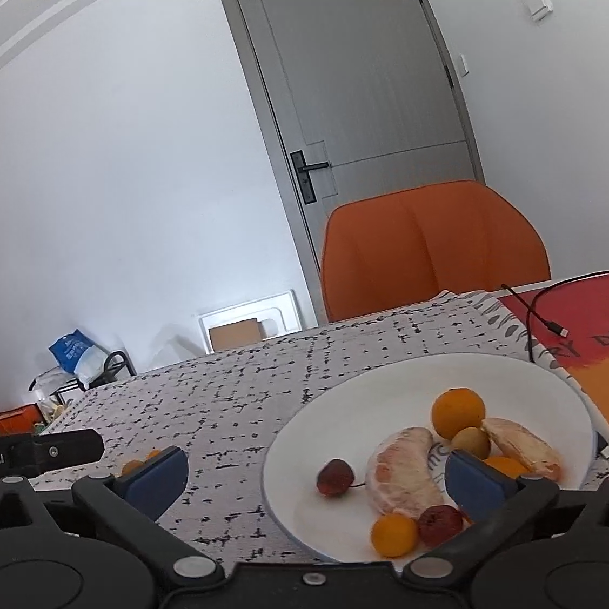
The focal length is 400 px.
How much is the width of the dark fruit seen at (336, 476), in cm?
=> It's about 2.5 cm across.
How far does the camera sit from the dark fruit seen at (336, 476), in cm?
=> Depth: 24.3 cm.
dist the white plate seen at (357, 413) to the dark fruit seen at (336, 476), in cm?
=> Just about 7.4 cm.
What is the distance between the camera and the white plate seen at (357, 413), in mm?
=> Approximately 307 mm.
